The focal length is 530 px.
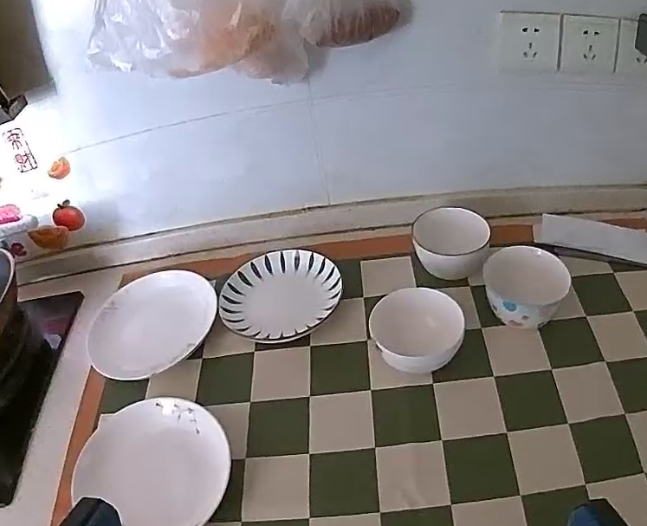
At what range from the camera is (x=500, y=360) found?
0.610m

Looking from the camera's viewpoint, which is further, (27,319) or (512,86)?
(27,319)

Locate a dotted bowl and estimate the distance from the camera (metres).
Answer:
[526, 286], 0.661 metres

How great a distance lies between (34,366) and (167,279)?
25.1 cm

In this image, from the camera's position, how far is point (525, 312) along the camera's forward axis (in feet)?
2.011

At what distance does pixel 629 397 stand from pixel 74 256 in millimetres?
877

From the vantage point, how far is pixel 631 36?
0.609 meters

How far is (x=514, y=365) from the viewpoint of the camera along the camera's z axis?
60.2 centimetres

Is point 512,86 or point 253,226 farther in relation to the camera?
point 253,226

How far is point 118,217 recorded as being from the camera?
83.4 cm

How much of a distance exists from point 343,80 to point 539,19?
10.76 inches

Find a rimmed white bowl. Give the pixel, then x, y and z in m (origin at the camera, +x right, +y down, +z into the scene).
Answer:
(449,243), at (0.180, -0.031, 0.757)

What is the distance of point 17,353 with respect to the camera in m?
0.702

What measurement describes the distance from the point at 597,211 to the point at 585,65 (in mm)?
258

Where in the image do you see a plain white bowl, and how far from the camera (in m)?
[417,329], 0.647 m

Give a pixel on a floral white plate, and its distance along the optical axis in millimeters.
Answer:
(151, 477), 557 millimeters

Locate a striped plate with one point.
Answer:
(281,295)

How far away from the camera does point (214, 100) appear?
70.7 cm

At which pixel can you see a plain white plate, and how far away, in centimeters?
[151, 322], 75.6 centimeters

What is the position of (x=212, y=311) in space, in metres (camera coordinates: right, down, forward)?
(-0.152, 0.064, 0.724)

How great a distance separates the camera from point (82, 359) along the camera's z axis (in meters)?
0.723

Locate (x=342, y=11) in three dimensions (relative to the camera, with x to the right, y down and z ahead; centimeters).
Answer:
(1.9, -28.7, 56.2)
